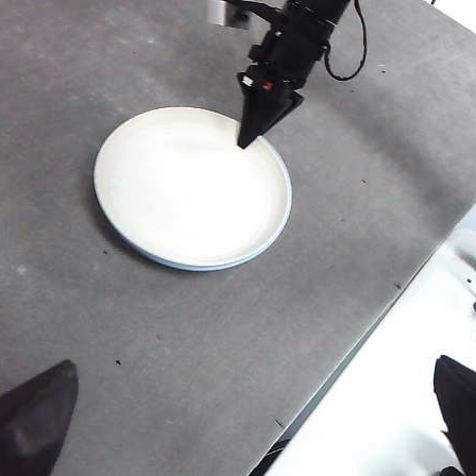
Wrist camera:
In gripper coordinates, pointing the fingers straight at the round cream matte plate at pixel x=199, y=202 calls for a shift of 68 mm left and 65 mm down.
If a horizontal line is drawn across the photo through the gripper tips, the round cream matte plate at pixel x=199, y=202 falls above it.
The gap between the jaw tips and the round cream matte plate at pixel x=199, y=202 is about 441 mm.
